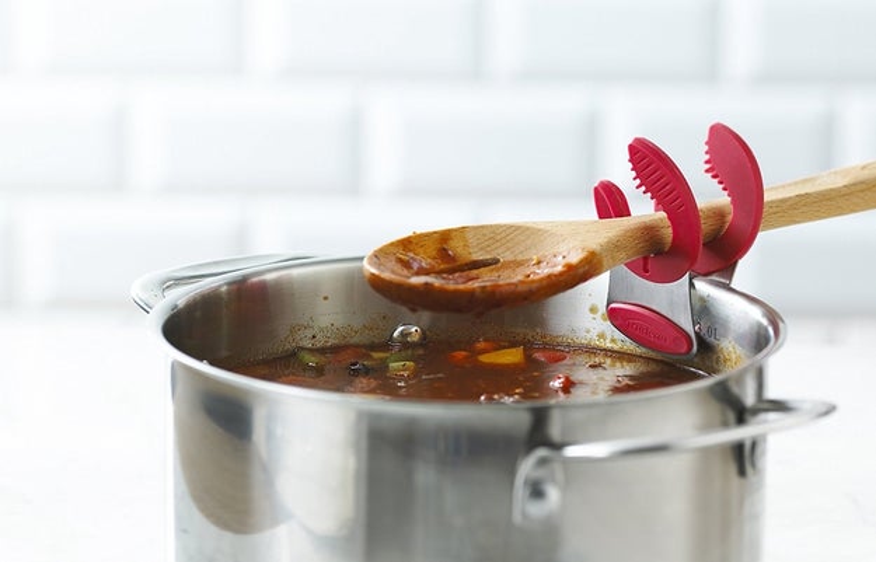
how far is it the red clip seen at 655,265 to the pot handle seen at 547,478 -> 0.189 m
Please identify which of the pot handle seen at 547,478 and the red clip seen at 655,265 is nearest the camera. -> The pot handle is closest.
